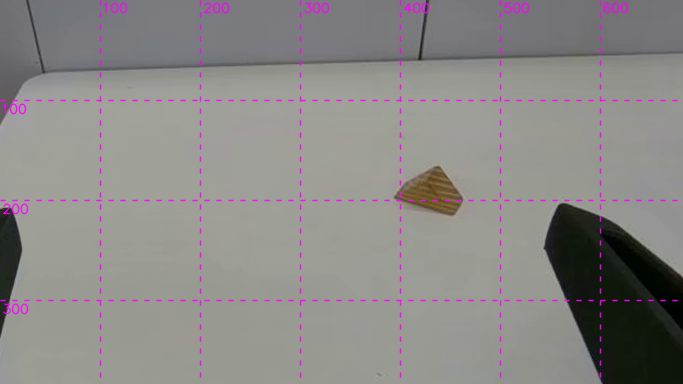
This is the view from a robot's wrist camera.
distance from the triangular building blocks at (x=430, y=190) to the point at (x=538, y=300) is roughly 13 cm
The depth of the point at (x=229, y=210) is 53 cm.
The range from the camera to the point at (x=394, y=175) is 58 cm.
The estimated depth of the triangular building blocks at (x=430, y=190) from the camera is 57 cm.
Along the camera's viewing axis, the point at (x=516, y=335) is 45 cm out.
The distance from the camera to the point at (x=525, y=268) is 50 cm.
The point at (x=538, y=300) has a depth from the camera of 48 cm.
